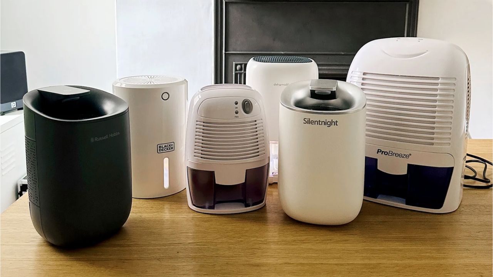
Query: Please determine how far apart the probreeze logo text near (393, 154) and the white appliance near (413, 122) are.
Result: 0.07 meters
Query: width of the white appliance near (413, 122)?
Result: 0.18 meters
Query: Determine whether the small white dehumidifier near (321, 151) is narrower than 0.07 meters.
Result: no
